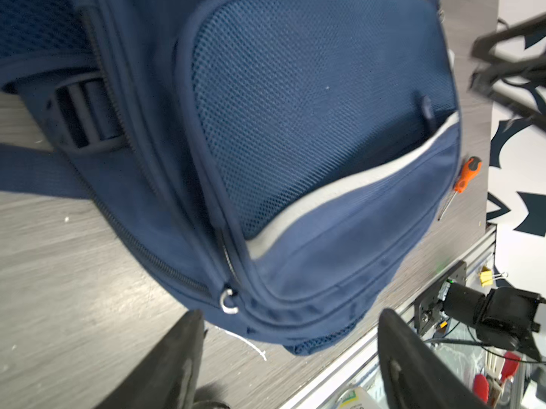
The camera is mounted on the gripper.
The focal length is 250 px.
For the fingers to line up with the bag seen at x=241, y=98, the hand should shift 1.7 cm left.
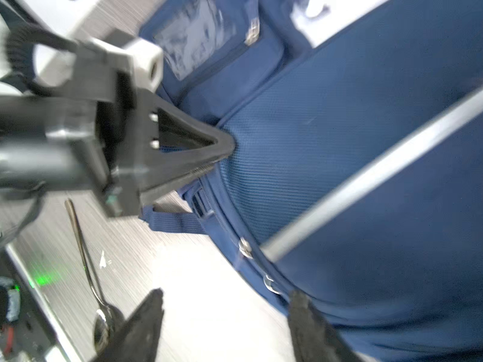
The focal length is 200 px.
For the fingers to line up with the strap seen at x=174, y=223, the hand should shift 7.1 cm left.
